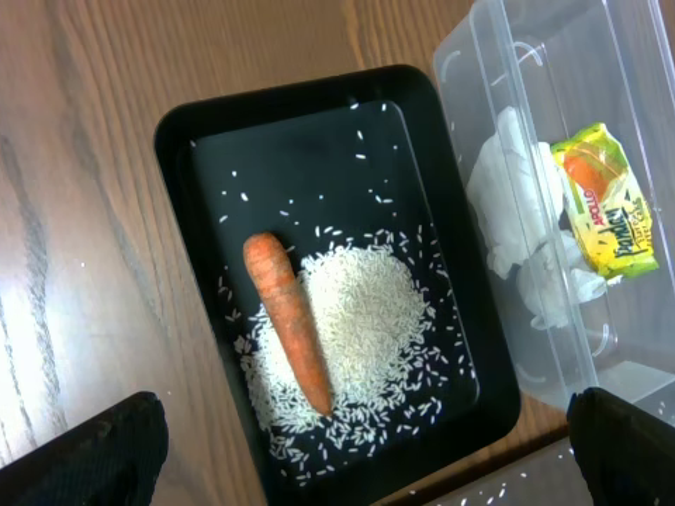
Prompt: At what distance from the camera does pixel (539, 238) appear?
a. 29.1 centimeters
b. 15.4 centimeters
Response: a

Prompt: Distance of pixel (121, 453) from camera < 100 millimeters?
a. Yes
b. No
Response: a

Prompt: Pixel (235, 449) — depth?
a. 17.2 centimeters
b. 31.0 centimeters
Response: b

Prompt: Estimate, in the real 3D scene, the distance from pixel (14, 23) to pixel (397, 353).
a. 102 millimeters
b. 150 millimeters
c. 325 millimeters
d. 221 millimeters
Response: c

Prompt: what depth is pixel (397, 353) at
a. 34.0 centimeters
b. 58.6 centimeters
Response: a

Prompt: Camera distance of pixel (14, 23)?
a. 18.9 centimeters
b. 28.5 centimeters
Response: b

